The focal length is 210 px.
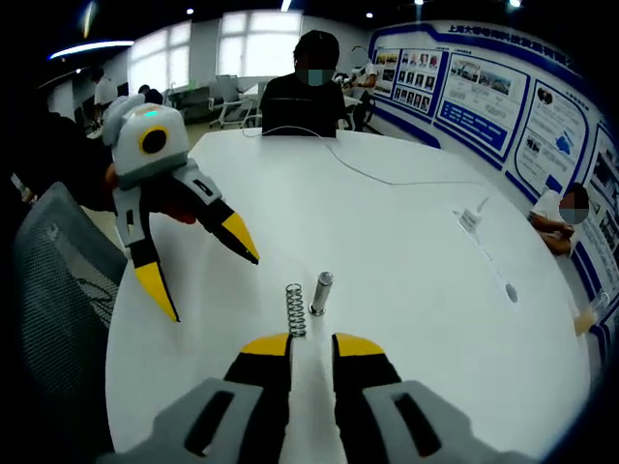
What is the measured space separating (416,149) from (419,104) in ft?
8.184

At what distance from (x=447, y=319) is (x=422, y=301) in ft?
0.140

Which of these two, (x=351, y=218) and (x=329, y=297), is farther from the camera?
(x=351, y=218)

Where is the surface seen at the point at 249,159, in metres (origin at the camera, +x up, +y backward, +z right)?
(0.173, -0.408, -0.141)

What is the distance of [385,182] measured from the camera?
0.402m

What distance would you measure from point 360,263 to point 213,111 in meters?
4.367

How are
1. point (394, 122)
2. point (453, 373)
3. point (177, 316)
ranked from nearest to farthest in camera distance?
point (177, 316) < point (453, 373) < point (394, 122)

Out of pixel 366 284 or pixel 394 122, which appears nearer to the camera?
pixel 366 284

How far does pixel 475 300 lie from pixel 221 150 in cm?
60.4

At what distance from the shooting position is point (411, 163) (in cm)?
51.8

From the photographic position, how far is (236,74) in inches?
115.30

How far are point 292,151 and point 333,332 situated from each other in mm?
419

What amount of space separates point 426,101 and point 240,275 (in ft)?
10.328

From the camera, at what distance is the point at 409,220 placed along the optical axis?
0.315m

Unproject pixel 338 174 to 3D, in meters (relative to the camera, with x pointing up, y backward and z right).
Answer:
(0.130, -0.396, 0.052)

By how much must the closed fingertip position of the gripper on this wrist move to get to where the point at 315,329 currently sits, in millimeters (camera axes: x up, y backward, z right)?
(-23, -52, -2)

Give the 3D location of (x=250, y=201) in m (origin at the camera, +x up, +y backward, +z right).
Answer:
(0.058, -0.301, -0.098)

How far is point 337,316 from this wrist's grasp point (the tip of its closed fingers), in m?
0.068

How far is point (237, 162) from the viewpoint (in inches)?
15.61

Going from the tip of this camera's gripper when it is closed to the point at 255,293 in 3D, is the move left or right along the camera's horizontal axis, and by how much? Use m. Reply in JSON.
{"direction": "left", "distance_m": 0.062}

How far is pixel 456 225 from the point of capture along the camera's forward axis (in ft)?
1.081

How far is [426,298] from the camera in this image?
21.2cm

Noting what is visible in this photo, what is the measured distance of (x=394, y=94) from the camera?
2651mm

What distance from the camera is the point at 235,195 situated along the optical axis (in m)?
0.310

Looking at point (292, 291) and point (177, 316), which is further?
point (292, 291)

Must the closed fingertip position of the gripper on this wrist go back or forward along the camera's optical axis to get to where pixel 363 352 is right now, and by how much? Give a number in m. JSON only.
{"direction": "back", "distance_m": 0.049}

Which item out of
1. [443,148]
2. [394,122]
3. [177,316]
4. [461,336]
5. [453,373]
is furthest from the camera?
[394,122]
